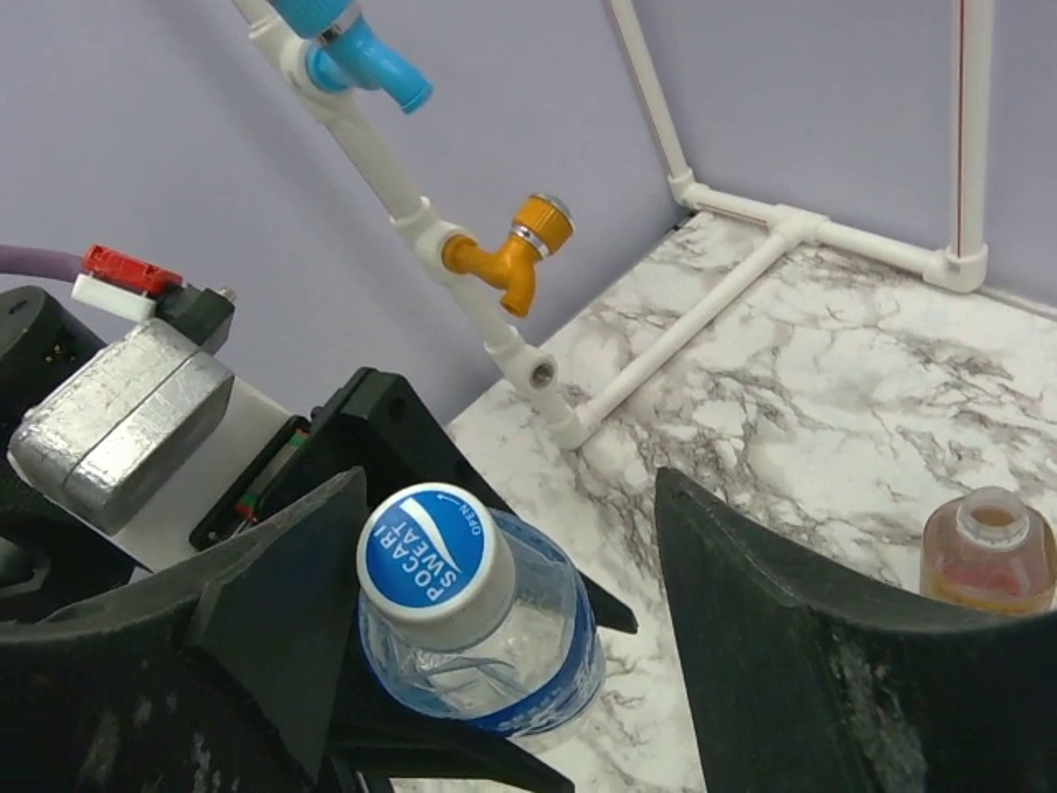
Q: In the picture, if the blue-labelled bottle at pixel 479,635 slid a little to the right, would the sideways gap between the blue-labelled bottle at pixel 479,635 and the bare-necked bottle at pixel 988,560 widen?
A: no
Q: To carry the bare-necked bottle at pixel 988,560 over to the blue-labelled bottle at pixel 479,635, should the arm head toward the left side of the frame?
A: yes
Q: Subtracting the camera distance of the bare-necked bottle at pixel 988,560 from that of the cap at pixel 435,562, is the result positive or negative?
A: negative
